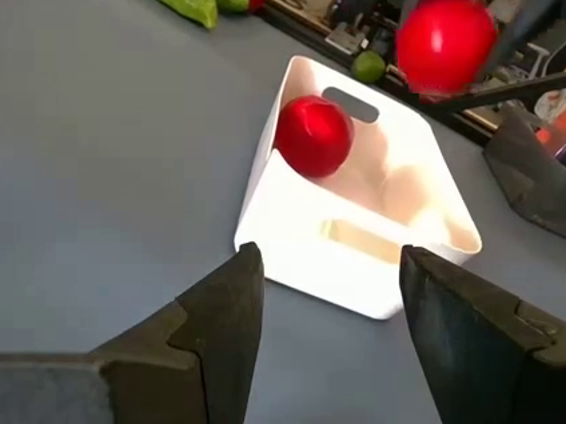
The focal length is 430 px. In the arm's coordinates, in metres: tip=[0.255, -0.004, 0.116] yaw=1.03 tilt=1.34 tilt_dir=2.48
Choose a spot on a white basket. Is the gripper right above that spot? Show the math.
White basket: at (331, 226)
Spot straight below the gripper: below the picture
Offset right in the picture ≈ 0.041 m
Offset up in the picture ≈ 0.104 m
Picture right, in the arm's axes = (cos(yaw), sin(yaw)) = (cos(1.03), sin(1.03)) = (0.515, 0.857)
Picture up, in the arm's axes = (-sin(yaw), cos(yaw)) = (-0.857, 0.515)
Move = offset right · picture right + offset up · picture up = 0.041 · (0.515, 0.857) + 0.104 · (-0.857, 0.515) = (-0.068, 0.089) m
New position = tip + move = (0.255, -0.004) + (-0.068, 0.089) = (0.187, 0.085) m
Distance to move = √((-0.068)² + 0.089²) = 0.112 m
Lined up (within 0.02 m)? 0.112 ≥ 0.02, so no
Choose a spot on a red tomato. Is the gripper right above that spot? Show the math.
Red tomato: at (446, 32)
Spot straight below the gripper: below the picture
Offset right in the picture ≈ 0.080 m
Offset up in the picture ≈ 0.216 m
Picture right, in the arm's axes = (cos(yaw), sin(yaw)) = (cos(1.03), sin(1.03)) = (0.515, 0.857)
Picture up, in the arm's axes = (-sin(yaw), cos(yaw)) = (-0.857, 0.515)
Move = offset right · picture right + offset up · picture up = 0.080 · (0.515, 0.857) + 0.216 · (-0.857, 0.515) = (-0.144, 0.180) m
New position = tip + move = (0.255, -0.004) + (-0.144, 0.180) = (0.111, 0.176) m
Distance to move = √((-0.144)² + 0.180²) = 0.231 m
Lined up (within 0.02 m)? 0.231 ≥ 0.02, so no
